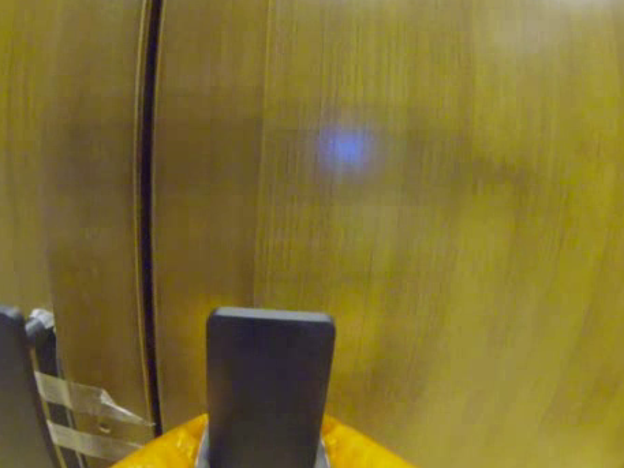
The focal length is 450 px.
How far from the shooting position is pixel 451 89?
118 mm

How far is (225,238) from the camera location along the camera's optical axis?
0.126 m

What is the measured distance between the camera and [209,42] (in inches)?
4.38

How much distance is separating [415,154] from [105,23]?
0.104 metres

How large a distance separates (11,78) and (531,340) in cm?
20.6

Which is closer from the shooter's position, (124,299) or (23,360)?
(23,360)

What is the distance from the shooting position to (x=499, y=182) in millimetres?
125

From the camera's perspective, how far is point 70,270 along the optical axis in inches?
4.97

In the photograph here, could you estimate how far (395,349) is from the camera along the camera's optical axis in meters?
0.137

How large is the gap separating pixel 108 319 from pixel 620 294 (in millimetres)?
188

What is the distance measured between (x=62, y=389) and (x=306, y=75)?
146 millimetres

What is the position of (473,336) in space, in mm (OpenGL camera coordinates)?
(55, -38, -137)

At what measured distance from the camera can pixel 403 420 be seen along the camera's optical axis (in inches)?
5.72

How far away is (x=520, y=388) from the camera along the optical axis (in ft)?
0.473

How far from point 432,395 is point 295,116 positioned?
0.379 feet

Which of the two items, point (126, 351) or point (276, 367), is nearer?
point (276, 367)

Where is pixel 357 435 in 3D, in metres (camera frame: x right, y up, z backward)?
(0.016, -0.070, -0.120)

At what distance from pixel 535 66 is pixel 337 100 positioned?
6.7 cm

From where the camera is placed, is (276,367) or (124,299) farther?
(124,299)

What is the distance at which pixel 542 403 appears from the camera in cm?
14.7

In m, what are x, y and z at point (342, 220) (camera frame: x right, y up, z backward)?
(0.009, 0.004, -0.126)
